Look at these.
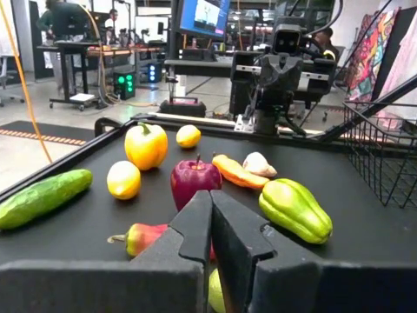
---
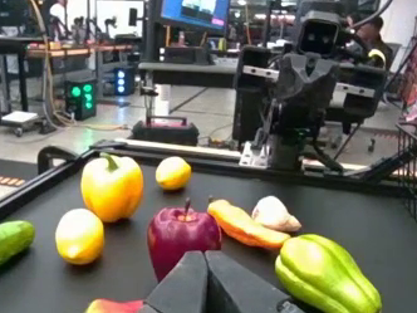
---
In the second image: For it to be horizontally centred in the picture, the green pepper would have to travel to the left.
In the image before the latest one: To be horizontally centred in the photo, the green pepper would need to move left.
